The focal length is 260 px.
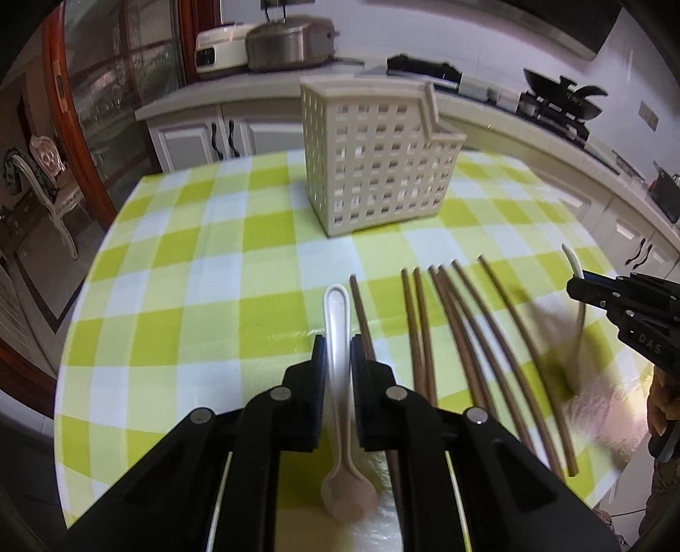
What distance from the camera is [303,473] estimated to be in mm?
135

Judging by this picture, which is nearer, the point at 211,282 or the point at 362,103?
the point at 362,103

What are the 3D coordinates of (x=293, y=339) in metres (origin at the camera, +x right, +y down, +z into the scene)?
(-0.036, 0.046, 0.197)

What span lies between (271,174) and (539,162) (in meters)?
0.588

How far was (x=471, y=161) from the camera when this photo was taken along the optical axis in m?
0.414

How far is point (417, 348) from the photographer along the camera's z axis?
0.191 metres

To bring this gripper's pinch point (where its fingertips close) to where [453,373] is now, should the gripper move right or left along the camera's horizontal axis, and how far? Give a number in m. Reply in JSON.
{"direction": "right", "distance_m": 0.088}

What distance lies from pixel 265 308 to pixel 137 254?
0.199m

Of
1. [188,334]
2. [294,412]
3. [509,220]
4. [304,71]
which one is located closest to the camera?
[294,412]

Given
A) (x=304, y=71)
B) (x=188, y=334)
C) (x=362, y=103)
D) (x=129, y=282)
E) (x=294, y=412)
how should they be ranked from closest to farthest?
(x=294, y=412) → (x=362, y=103) → (x=188, y=334) → (x=129, y=282) → (x=304, y=71)

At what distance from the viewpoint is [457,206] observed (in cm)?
31.3

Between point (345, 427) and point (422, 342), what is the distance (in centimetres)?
10.9

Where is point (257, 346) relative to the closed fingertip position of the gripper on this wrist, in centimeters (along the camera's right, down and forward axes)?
(-6.3, 1.7, 6.1)

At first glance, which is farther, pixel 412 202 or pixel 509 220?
pixel 509 220

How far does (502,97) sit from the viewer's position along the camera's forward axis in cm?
44.5

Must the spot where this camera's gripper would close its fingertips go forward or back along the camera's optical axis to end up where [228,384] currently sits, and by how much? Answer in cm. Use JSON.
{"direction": "forward", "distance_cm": 4.0}

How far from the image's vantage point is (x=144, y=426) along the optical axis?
0.458 feet

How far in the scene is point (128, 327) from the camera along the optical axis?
19.2 cm

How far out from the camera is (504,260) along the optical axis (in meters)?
0.256

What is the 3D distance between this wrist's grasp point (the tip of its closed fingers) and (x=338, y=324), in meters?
0.012

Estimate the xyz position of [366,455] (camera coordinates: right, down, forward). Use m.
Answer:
(0.018, 0.116, 0.144)

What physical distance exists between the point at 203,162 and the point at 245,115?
264 mm

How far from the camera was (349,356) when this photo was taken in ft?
0.409

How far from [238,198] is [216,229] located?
0.061m

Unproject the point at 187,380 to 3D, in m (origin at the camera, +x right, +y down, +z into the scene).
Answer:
(-0.118, 0.079, 0.170)

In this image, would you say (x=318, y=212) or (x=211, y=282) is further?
(x=318, y=212)

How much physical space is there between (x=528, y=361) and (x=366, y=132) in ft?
0.786
